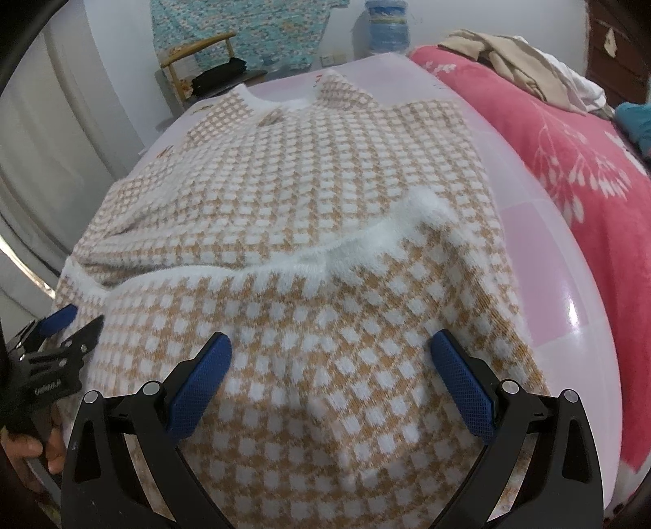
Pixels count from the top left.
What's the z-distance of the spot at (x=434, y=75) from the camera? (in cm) 32.9
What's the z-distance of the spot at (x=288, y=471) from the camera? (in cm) 7.8
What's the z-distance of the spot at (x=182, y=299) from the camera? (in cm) 10.7
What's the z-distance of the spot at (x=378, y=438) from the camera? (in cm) 8.3
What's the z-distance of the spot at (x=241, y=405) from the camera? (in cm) 9.0
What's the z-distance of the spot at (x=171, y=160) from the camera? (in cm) 22.0
